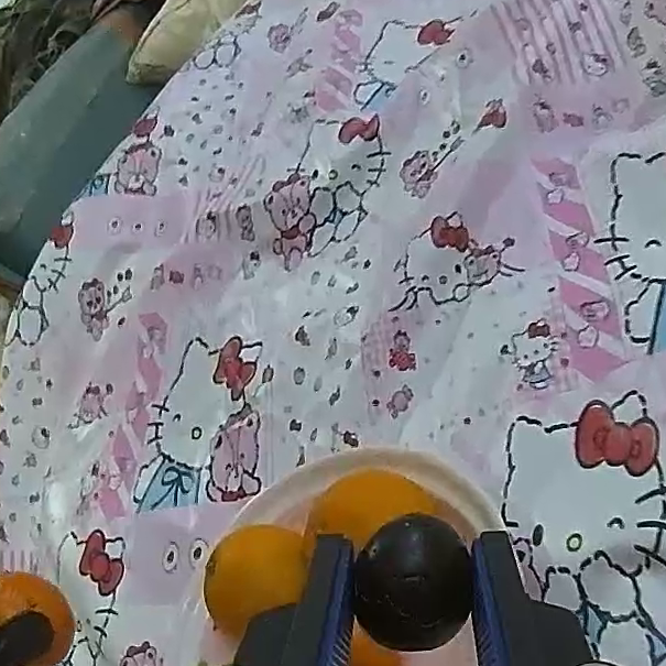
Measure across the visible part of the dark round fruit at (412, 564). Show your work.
Physical size ≈ 2.5 cm
Opposite edges: (412, 514), (412, 652)
Apparent size = 652 - 514 = 138 px
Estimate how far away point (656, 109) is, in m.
0.35
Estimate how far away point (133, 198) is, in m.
0.57
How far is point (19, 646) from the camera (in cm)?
21.2
